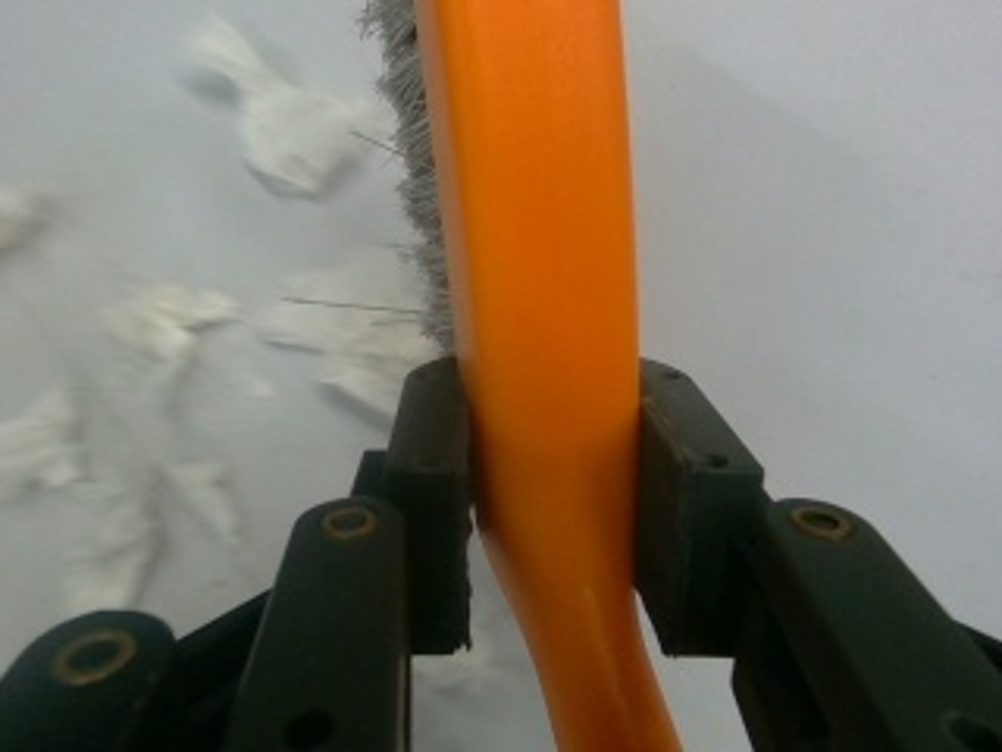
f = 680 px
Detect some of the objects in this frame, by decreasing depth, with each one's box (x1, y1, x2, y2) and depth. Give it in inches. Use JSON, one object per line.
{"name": "crumpled white paper", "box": [185, 16, 385, 197], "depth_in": 8.6}
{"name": "crumpled white paper", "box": [257, 248, 438, 420], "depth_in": 7.9}
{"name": "crumpled white paper", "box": [103, 285, 238, 363], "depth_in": 7.9}
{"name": "crumpled white paper", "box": [163, 461, 244, 545], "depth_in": 7.5}
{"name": "crumpled white paper", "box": [63, 476, 160, 614], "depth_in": 7.3}
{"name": "crumpled white paper", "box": [413, 627, 498, 689], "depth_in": 6.9}

